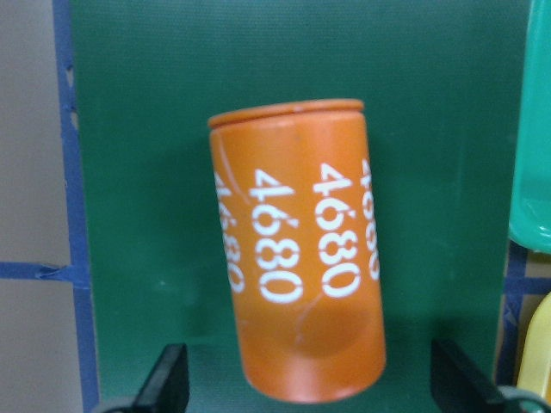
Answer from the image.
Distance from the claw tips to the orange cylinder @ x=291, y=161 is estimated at 3.6 inches.
